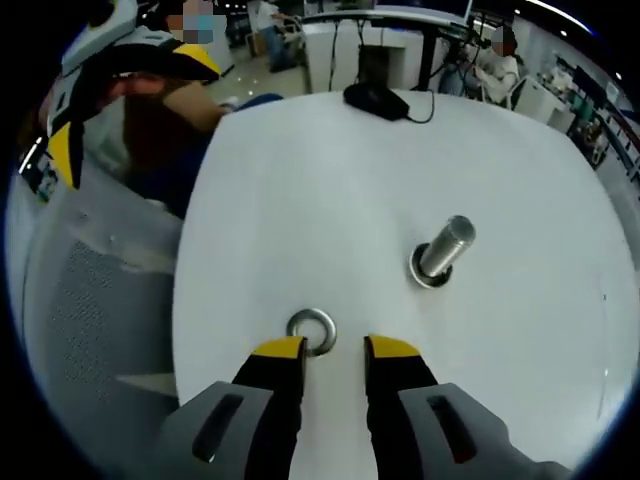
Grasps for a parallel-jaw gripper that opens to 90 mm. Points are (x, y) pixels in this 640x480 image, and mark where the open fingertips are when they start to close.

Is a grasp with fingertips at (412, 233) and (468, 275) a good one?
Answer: Yes

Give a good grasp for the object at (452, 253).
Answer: [[408, 253], [472, 251]]

